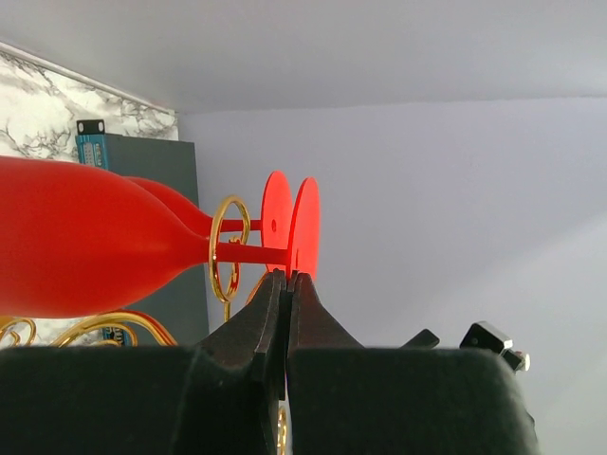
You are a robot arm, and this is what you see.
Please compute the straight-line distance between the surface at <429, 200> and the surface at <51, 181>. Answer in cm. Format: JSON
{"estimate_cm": 74.0}
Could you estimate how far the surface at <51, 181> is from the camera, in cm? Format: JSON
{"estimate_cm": 13.1}
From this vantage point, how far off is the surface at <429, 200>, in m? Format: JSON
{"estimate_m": 0.782}
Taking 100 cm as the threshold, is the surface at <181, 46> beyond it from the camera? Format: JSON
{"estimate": false}
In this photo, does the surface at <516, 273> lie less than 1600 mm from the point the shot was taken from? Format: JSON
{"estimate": true}
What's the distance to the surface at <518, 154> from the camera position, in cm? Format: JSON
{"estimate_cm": 74.2}
